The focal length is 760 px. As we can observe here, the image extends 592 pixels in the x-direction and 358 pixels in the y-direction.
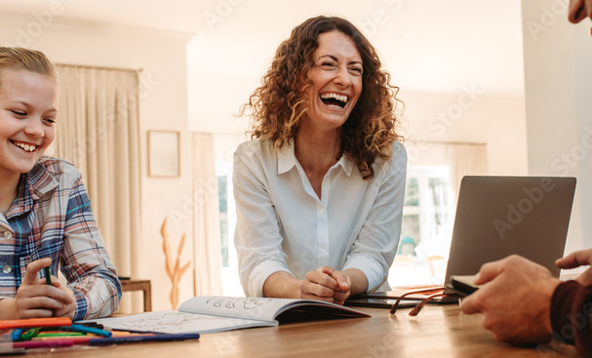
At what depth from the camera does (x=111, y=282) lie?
1646 mm

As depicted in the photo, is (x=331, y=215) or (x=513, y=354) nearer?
(x=513, y=354)

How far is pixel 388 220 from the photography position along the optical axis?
2.03m

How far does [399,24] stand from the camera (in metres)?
6.59

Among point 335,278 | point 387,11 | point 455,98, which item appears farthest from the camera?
point 455,98

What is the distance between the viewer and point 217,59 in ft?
26.3

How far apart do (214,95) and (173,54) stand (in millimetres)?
1986

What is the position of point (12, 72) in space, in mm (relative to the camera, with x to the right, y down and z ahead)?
(-633, -238, 1705)

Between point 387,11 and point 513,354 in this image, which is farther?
point 387,11

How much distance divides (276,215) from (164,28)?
5032 millimetres

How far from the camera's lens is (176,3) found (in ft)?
19.4

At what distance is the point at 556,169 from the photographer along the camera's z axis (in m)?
3.79

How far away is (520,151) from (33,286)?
35.9 ft

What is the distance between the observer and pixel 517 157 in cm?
1156

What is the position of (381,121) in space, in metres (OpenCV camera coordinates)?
(0.25, -0.17, 2.17)

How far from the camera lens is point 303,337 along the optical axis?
1072 mm

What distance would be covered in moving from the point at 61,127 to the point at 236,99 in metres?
3.04

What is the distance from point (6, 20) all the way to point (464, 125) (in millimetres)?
7049

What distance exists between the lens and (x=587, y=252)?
107cm

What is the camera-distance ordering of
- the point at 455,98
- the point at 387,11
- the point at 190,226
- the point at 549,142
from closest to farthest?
the point at 549,142, the point at 387,11, the point at 190,226, the point at 455,98

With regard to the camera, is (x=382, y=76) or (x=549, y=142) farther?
(x=549, y=142)

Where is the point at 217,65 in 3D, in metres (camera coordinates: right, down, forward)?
(-0.87, -1.24, 8.32)

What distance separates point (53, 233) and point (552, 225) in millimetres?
1057
